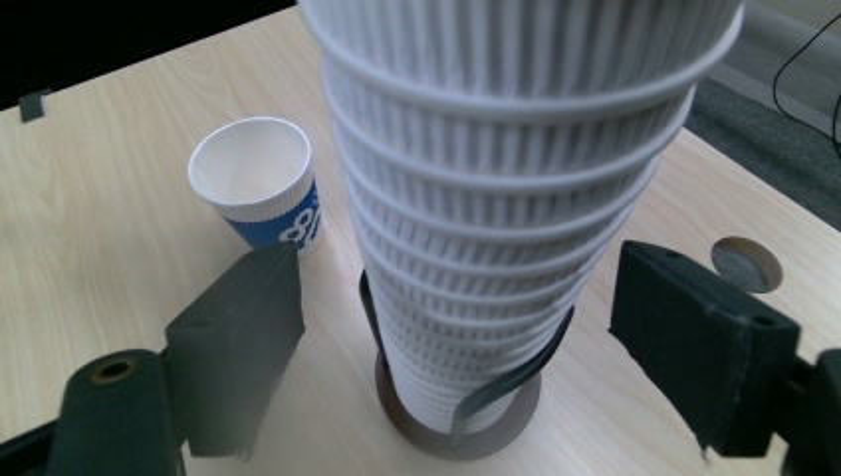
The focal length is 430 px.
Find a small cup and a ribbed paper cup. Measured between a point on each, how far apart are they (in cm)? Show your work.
Small cup: at (248, 171), depth ≈ 31.5 cm
Ribbed paper cup: at (500, 48), depth ≈ 6.1 cm
Offset across the image ≈ 13.8 cm
Depth offset = 31.5 - 6.1 = 25.4 cm
Distance = √(offset across the image² + depth offset²) = √(13.8² + 25.4²) = 28.9 cm
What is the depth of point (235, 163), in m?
0.306
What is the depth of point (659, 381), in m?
0.084
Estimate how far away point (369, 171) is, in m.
0.095
